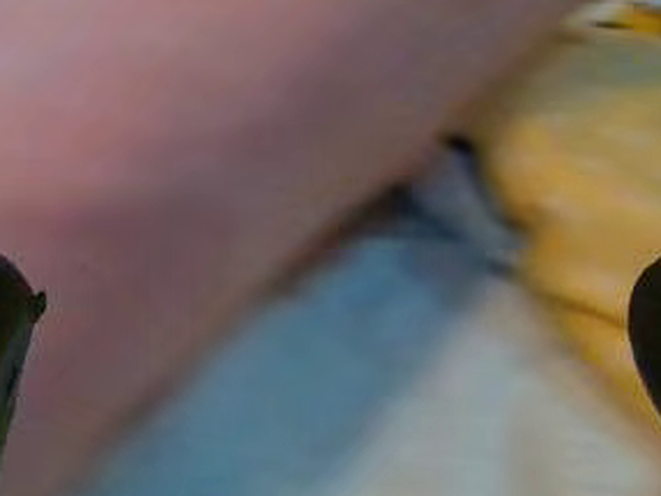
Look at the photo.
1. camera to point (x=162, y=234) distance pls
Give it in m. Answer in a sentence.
The depth of point (x=162, y=234) is 0.215 meters.
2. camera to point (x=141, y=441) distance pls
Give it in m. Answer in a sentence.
The depth of point (x=141, y=441) is 0.281 meters.
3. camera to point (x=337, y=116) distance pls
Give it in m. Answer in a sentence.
The depth of point (x=337, y=116) is 0.254 meters.
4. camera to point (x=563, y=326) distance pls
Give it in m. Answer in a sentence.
The depth of point (x=563, y=326) is 0.293 meters.
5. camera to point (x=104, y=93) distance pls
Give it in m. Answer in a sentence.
The depth of point (x=104, y=93) is 0.221 meters.
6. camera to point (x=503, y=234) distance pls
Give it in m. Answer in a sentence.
The depth of point (x=503, y=234) is 0.321 meters.
